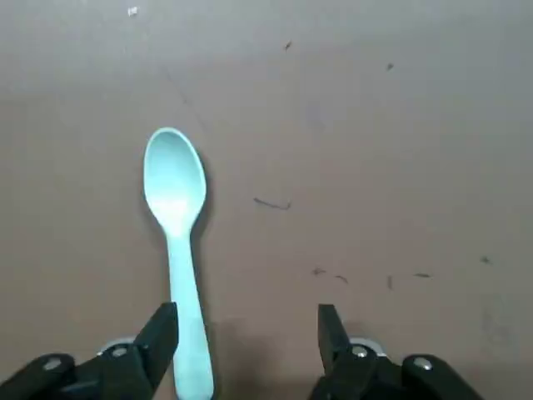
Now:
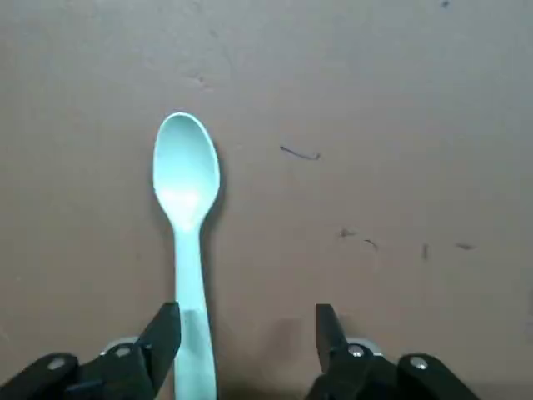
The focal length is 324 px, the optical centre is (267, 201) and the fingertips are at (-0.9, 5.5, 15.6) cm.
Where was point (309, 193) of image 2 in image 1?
[283, 238]
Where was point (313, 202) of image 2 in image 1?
[287, 245]
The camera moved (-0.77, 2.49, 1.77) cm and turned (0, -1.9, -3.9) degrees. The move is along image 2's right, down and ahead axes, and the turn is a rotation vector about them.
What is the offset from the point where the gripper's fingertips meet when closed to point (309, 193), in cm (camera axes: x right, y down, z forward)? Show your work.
Same point in image 1: (283, 238)
Lens distortion: small
Corrected for the turn = (283, 238) rotated by (0, 1.9, 3.9) degrees = (291, 239)
Disparity in y = 239 - 193 = 46 px
Pixels from centre = 239 - 201 = 38 px
Depth = (focal length × move down - pixels from centre × move ahead) / disparity = (324 × 2.49 - 38 × 1.77) / 46 = (806.76 - 67.26) / 46 = 739.5 / 46 = 16.1 cm
Right of the camera = (x - centre x) × depth / focal length = (309 - 267) × 16.1 / 324 = 2.1 cm
Down from the camera = (y - centre y) × depth / focal length = (193 - 201) × 16.1 / 324 = -0.4 cm
From the fingertips = (right, down, depth) - fingertips = (2.1, -0.4, 16.1) - (-0.9, 5.5, 15.6) = (3.0, -5.9, 0.5) cm
Between the fingers? no
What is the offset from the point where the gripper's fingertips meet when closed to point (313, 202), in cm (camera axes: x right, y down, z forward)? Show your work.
Same point in image 1: (287, 245)
Lens distortion: small
Corrected for the turn = (287, 245) rotated by (0, 1.9, 3.9) degrees = (295, 247)
Disparity in y = 247 - 202 = 45 px
Pixels from centre = 247 - 201 = 46 px
Depth = (focal length × move down - pixels from centre × move ahead) / disparity = (324 × 2.49 - 46 × 1.77) / 45 = (806.76 - 81.42) / 45 = 725.34 / 45 = 16.1 cm
Right of the camera = (x - centre x) × depth / focal length = (313 - 267) × 16.1 / 324 = 2.3 cm
Down from the camera = (y - centre y) × depth / focal length = (202 - 201) × 16.1 / 324 = 0.0 cm
From the fingertips = (right, down, depth) - fingertips = (2.3, 0.0, 16.1) - (-0.9, 5.5, 15.6) = (3.2, -5.5, 0.5) cm
Between the fingers? no
